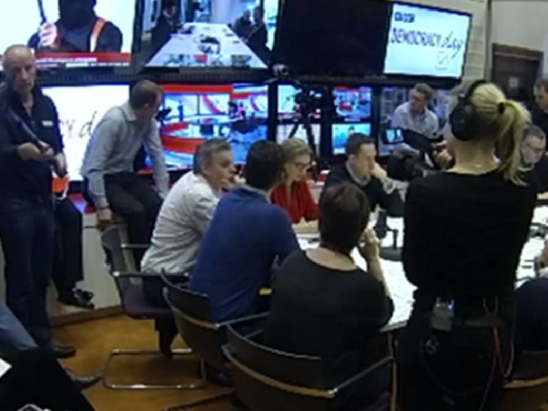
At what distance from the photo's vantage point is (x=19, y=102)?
5039 mm

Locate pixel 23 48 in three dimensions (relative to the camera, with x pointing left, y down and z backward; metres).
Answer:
(1.46, -0.91, -5.05)

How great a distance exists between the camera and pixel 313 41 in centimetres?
723

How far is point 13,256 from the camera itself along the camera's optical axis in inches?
202

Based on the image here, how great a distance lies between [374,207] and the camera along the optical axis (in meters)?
5.79

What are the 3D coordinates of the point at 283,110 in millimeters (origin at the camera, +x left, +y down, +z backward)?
(-74, -779, -7240)

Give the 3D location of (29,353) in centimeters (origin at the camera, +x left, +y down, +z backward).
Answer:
(102, 62, -353)

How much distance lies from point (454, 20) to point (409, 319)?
633cm

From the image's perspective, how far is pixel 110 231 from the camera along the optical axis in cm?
510

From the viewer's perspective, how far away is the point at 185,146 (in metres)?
6.56

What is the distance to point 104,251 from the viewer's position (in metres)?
5.33

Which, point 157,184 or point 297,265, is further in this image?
point 157,184

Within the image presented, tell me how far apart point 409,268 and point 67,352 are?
3140 millimetres

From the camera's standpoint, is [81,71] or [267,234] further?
[81,71]

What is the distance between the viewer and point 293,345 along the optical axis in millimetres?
3514

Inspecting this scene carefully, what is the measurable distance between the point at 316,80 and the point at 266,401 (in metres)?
4.27

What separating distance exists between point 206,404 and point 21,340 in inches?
50.0

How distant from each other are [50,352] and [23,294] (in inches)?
66.4

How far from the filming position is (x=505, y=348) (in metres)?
2.96

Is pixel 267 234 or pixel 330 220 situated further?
pixel 267 234

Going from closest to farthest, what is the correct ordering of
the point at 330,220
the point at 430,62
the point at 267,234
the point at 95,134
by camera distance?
the point at 330,220, the point at 267,234, the point at 95,134, the point at 430,62

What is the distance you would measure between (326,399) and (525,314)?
1009 millimetres

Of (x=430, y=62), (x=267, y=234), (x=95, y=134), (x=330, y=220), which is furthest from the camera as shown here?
(x=430, y=62)
